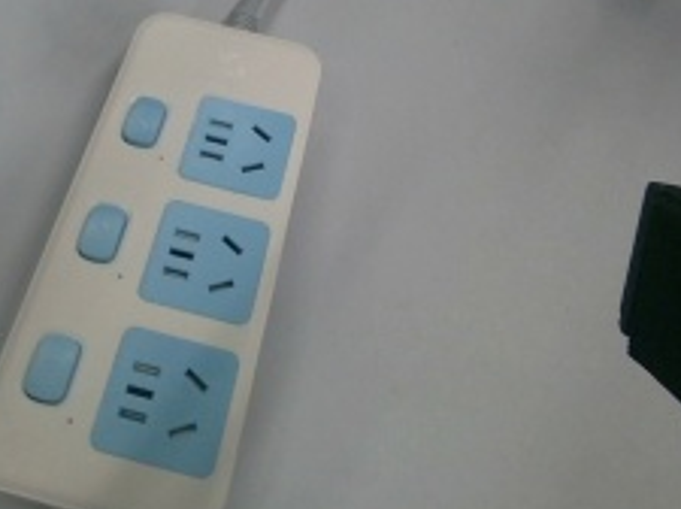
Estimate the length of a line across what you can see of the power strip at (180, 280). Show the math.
Actual size ~ 6.9 cm
Edge pixels: (48, 250), (269, 301)
Size in the image = sqrt((269 - 48)**2 + (301 - 250)**2) = 227 px
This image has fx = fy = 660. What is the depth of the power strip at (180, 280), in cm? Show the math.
Depth = focal length * actual size / size in the image = 660 * 6.9 / 227 = 20.1 cm
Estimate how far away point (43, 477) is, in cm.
17.1
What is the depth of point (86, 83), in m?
0.27
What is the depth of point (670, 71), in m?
0.29
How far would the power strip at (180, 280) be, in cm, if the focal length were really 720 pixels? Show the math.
Depth = focal length * actual size / size in the image = 720 * 6.9 / 227 = 21.9 cm
